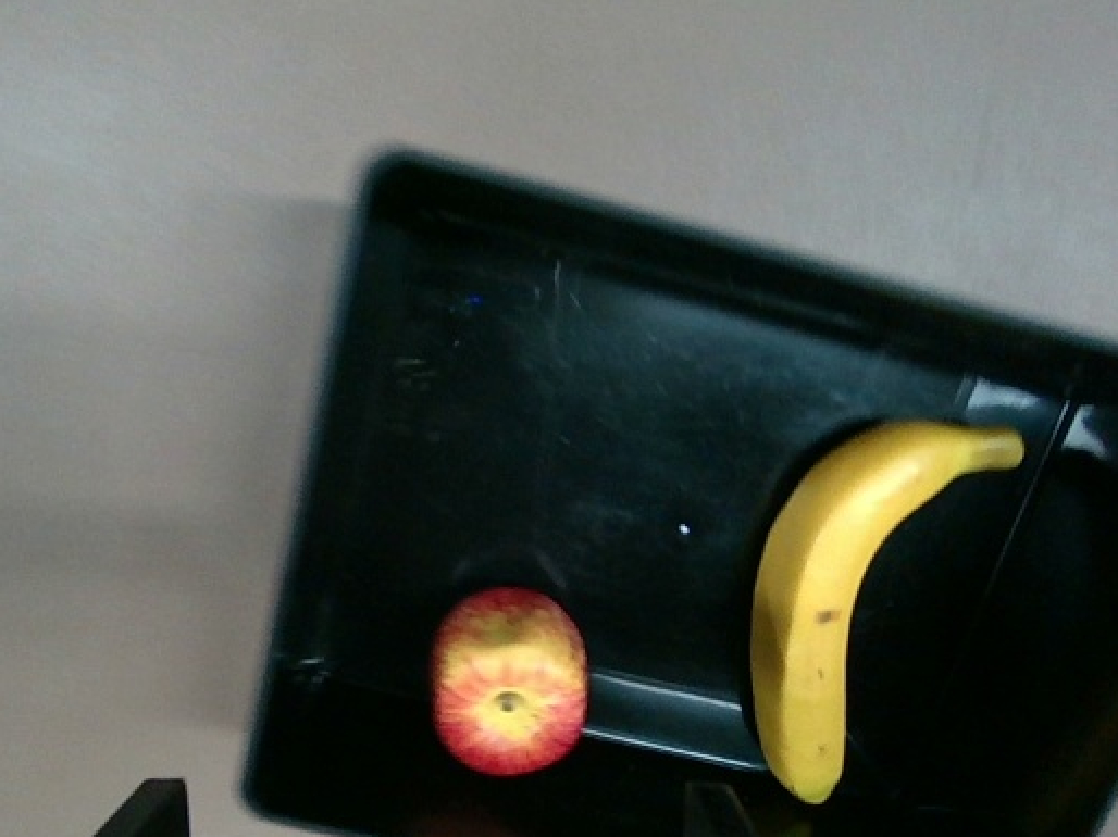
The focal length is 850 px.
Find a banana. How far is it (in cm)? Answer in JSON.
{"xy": [897, 466], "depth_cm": 34.4}
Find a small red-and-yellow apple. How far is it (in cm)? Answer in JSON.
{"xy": [510, 672], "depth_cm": 33.6}
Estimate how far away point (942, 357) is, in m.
0.362
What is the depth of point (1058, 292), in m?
0.359
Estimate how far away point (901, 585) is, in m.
0.391
